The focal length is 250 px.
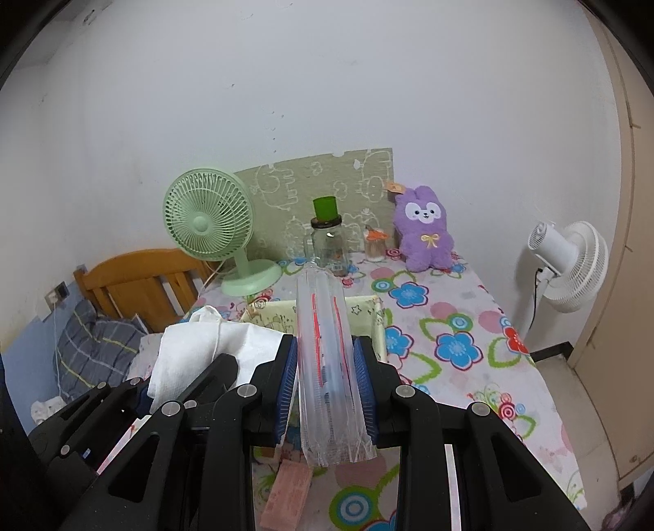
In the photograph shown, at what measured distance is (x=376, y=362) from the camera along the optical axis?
0.096 metres

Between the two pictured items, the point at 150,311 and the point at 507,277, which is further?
the point at 150,311

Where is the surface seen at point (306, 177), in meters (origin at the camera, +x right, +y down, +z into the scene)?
(-0.050, -0.273, 0.629)

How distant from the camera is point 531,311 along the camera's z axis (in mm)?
603

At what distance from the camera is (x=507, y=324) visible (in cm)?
36.2

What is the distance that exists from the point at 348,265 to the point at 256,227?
30.0cm

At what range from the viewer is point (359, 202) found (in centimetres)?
65.1

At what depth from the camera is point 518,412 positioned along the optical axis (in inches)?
8.70

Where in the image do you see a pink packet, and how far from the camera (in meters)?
(286, 494), 0.197 meters

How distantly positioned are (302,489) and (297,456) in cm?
4.8

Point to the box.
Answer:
(368, 323)

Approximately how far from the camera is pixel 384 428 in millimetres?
65

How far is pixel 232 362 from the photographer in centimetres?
13.0

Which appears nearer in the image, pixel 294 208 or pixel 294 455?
pixel 294 455

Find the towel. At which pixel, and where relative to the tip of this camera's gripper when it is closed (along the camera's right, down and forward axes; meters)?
[196,351], offset (-0.070, 0.002, -0.010)

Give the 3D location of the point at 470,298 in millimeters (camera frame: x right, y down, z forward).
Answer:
(292, 38, 444)

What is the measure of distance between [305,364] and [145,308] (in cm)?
107.5

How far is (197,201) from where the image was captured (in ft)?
1.448

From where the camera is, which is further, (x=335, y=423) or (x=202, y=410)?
(x=335, y=423)

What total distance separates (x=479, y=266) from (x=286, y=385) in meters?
0.809
